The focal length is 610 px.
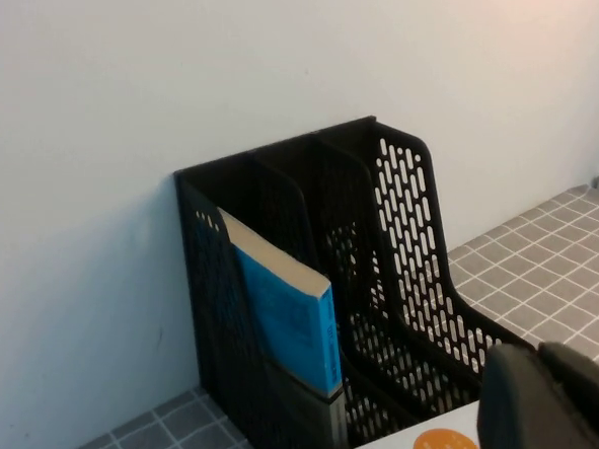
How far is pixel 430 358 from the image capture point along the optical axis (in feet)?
2.144

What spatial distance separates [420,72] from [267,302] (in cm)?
37.5

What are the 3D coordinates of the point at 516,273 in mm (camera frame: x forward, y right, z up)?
(883, 310, -70)

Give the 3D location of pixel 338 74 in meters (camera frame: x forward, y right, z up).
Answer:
(0.658, 0.041, 0.160)

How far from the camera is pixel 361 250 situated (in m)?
0.691

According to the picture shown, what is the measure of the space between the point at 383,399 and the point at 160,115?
1.136 feet

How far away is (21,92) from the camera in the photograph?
46.4 centimetres

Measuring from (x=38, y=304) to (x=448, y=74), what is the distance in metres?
0.537

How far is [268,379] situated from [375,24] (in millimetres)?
388

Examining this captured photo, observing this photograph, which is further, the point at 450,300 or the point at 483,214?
the point at 483,214

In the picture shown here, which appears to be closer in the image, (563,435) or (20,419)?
(563,435)

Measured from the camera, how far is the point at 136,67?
0.515 meters

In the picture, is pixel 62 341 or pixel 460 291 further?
pixel 460 291

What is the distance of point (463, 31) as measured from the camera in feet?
2.469

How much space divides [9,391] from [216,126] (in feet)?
1.020

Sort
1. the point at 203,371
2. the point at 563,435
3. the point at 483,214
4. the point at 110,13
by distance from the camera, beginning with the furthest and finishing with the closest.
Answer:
the point at 483,214 → the point at 203,371 → the point at 110,13 → the point at 563,435

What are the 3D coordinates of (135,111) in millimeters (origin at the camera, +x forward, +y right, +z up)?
(531, -142, 97)

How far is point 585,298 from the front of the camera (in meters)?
0.822

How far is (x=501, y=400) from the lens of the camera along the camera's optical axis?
0.325 feet

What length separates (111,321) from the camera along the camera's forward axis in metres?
0.598

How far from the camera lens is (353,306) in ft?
2.388

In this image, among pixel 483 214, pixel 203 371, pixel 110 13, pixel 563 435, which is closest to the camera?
pixel 563 435

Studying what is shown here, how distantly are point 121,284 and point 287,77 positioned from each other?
26.2 cm
